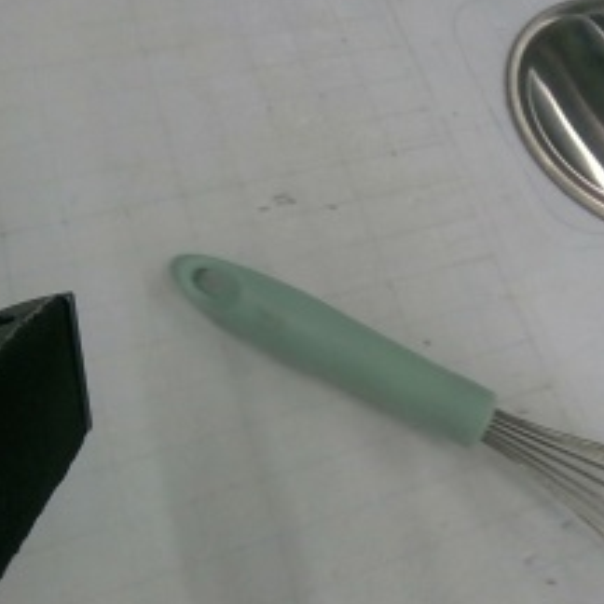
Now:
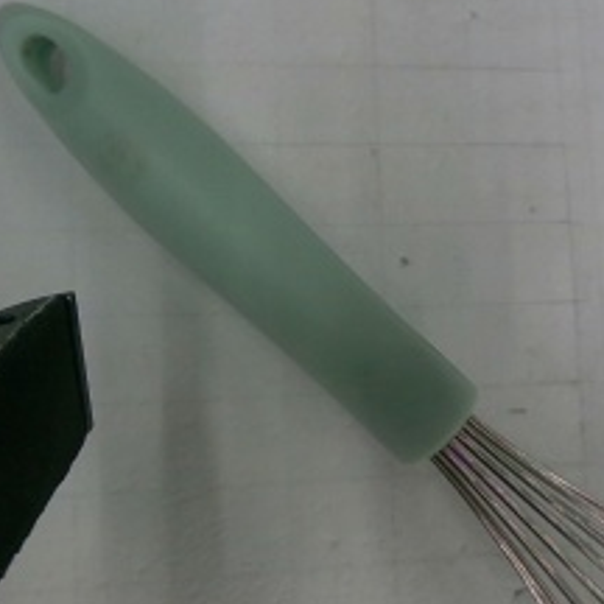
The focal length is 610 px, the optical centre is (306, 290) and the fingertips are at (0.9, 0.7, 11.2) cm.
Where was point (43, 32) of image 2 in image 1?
[202, 265]
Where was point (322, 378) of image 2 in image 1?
[405, 416]
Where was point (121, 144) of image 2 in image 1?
[268, 312]
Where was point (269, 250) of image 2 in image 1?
[361, 348]
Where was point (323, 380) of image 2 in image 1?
[405, 418]
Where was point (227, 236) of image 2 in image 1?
[333, 347]
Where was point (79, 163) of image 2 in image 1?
[232, 332]
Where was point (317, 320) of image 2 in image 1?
[395, 380]
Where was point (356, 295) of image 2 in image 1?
[411, 361]
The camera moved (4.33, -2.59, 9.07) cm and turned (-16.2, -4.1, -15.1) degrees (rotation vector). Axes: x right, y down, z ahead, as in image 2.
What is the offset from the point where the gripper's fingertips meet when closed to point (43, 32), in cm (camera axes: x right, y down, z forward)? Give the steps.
In image 1: (202, 265)
Lens distortion: small
Without the rotation = (202, 265) rotated by (16.2, 4.1, 15.1) degrees = (276, 66)
Shift in x = 276 − 43 = 233 px
Pixels from centre = 276 − 306 = -30 px
Depth = (focal length × move right − pixels from centre × move ahead) ÷ shift = (610 × 4.33 − (-30) × 9.07) ÷ 233 = (2641.3 − (-272.1)) ÷ 233 = 2913.4 ÷ 233 = 12.5 cm
Right of the camera = (x − centre x) × depth ÷ focal length = (43 − 306) × 12.5 ÷ 610 = -5.4 cm
Down from the camera = (y − centre y) × depth ÷ focal length = (32 − 290) × 12.5 ÷ 610 = -5.3 cm
Offset = (right, down, depth) − fingertips = (-5.4, -5.3, 12.5) − (0.9, 0.7, 11.2) = (-6.3, -6.0, 1.3) cm
Between the fingers? no
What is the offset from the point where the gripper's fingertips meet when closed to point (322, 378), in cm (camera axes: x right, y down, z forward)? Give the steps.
In image 1: (405, 416)
Lens distortion: small
Without the rotation = (405, 416) rotated by (16.2, 4.1, 15.1) degrees = (434, 271)
Shift in x = 434 − 322 = 112 px
Pixels from centre = 434 − 306 = 128 px
Depth = (focal length × move right − pixels from centre × move ahead) ÷ shift = (610 × 4.33 − 128 × 9.07) ÷ 112 = (2641.3 − 1160.96) ÷ 112 = 1480.34 ÷ 112 = 13.2 cm
Right of the camera = (x − centre x) × depth ÷ focal length = (322 − 306) × 13.2 ÷ 610 = 0.3 cm
Down from the camera = (y − centre y) × depth ÷ focal length = (378 − 290) × 13.2 ÷ 610 = 1.9 cm
Offset = (right, down, depth) − fingertips = (0.3, 1.9, 13.2) − (0.9, 0.7, 11.2) = (-0.6, 1.2, 2.0) cm
Between the fingers? no
